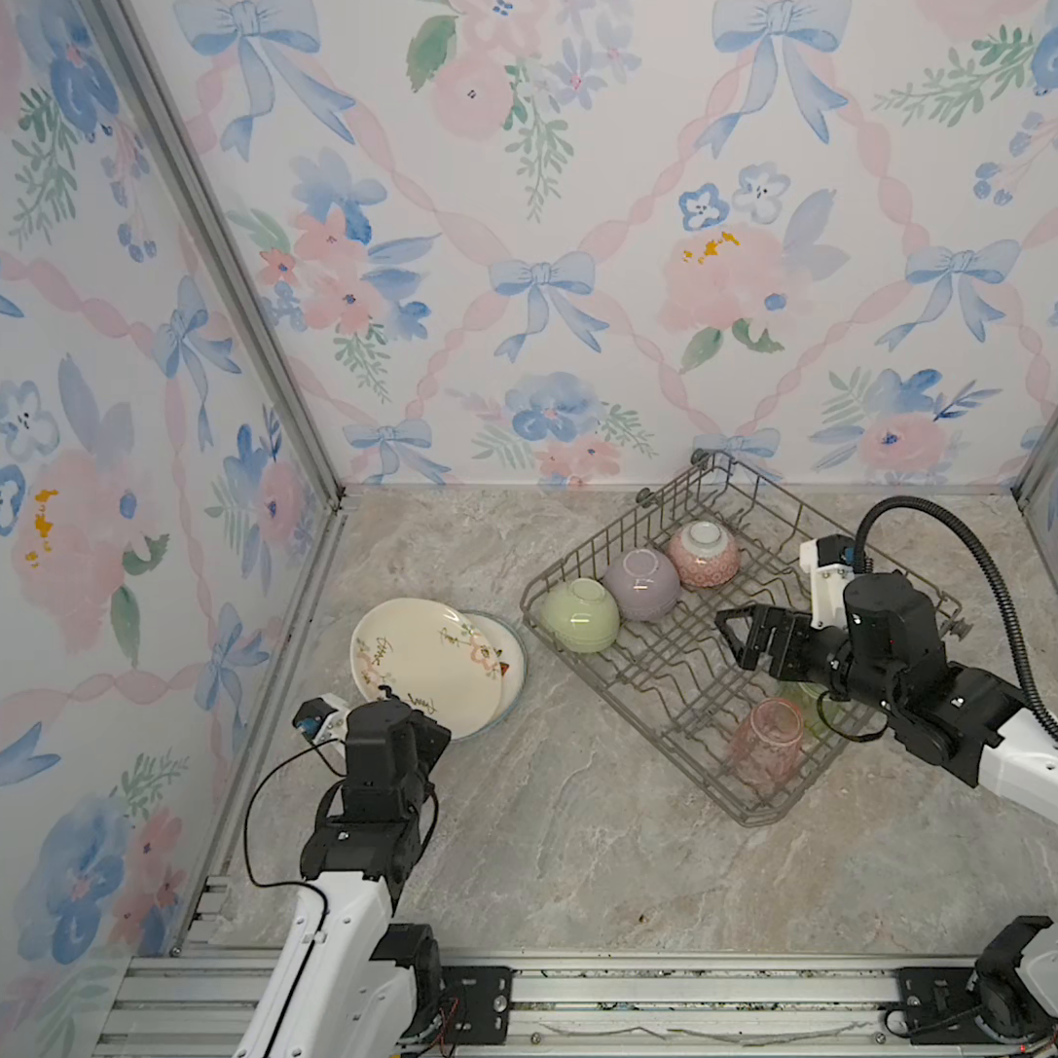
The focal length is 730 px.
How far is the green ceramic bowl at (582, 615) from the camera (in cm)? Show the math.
Edges: (543, 615), (620, 615)
True size: about 10.5 cm
Size in the image = 620 - 543 = 77 px
Distance from the camera = focal length * true size / size in the image = 730 * 10.5 / 77 = 99.5 cm
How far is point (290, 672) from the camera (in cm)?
103.1
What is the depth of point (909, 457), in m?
1.22
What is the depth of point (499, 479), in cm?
125.1
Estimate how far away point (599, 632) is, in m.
0.99
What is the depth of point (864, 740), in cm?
67.2
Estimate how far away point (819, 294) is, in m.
1.00
